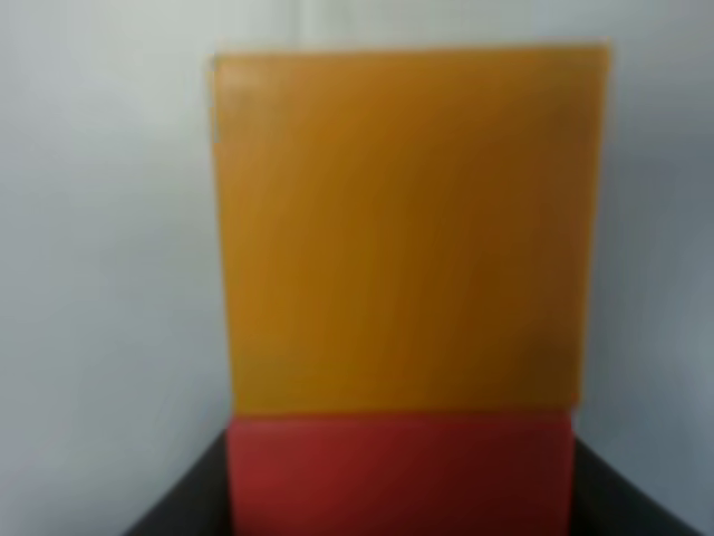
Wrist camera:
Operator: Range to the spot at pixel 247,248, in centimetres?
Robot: 8.8 cm
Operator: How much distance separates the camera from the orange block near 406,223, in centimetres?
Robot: 8.8 cm
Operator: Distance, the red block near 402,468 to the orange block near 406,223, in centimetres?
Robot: 3.4 cm
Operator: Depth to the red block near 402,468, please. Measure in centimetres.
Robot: 9.3 cm
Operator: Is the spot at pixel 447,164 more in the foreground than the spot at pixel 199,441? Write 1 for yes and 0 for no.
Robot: 1
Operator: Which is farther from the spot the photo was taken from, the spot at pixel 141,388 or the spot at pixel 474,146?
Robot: the spot at pixel 141,388
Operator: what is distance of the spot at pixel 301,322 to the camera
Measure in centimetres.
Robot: 9.1 cm
